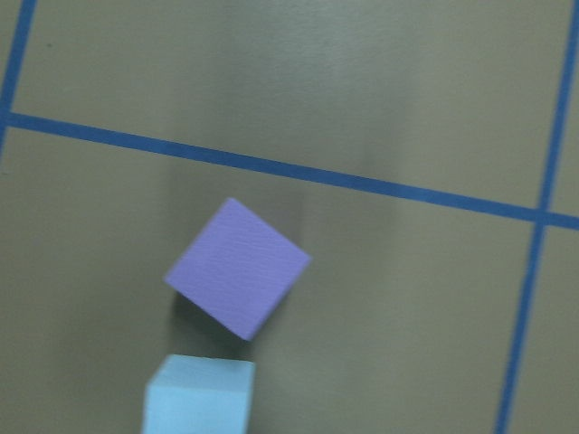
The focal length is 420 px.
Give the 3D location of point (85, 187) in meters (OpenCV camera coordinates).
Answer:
(-0.144, -0.020, 0.295)

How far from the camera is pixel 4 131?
29.2 cm

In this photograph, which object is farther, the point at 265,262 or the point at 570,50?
the point at 570,50

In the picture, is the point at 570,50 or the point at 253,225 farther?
the point at 570,50

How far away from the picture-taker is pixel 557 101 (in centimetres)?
32.2

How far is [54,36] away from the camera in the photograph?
0.296 metres

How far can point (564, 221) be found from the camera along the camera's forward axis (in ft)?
1.050

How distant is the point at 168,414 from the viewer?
0.235m

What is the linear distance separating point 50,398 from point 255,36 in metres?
0.296

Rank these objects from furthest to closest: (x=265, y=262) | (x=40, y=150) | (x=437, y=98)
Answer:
(x=437, y=98) > (x=40, y=150) > (x=265, y=262)

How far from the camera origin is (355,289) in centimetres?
30.7

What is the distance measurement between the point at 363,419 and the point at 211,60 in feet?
0.935

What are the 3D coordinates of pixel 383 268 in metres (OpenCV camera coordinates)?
(0.069, 0.039, 0.309)

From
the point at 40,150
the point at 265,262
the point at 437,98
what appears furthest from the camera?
the point at 437,98

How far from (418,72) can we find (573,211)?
0.526 ft

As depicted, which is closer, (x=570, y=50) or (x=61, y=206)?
(x=61, y=206)

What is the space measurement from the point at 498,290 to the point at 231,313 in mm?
206

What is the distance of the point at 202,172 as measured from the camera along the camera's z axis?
0.301 metres

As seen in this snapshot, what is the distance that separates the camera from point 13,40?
0.294 metres

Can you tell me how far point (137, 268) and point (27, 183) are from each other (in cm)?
9.7

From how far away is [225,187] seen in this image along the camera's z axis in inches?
11.91

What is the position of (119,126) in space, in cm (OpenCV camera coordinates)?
(-12.1, -6.4, 29.8)
